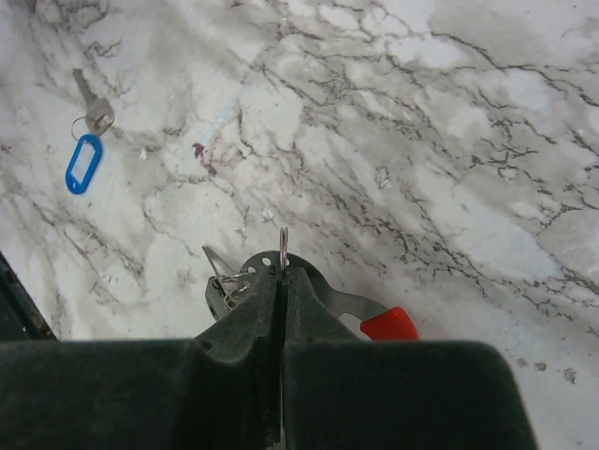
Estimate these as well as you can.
What distance separates the blue-tagged key at (83,163) from the camera? (in mm) No need to be exact.
Answer: 264
Which is further into the scene, the surface at (529,195) or the surface at (142,91)?
Answer: surface at (142,91)
How do the surface at (172,32) and the surface at (127,278) compare, which is closer to the camera?
Answer: surface at (172,32)
camera to the surface at (284,23) distance pls
(in mm) No need to be exact.
Answer: 197
Depth reading at the surface at (324,198)? (in mm) No need to be exact.
Answer: 198
